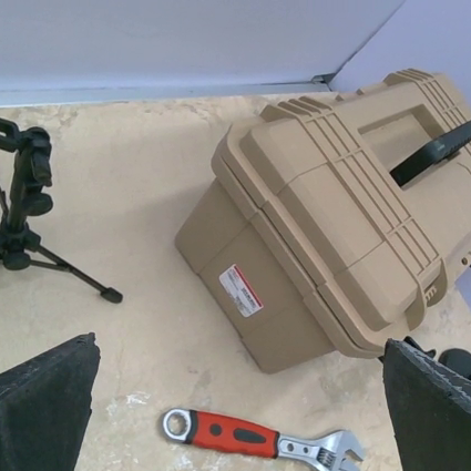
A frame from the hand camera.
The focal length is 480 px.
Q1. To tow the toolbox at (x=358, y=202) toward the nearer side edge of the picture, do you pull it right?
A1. Yes

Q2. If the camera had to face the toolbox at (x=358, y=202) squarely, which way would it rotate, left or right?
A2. Right

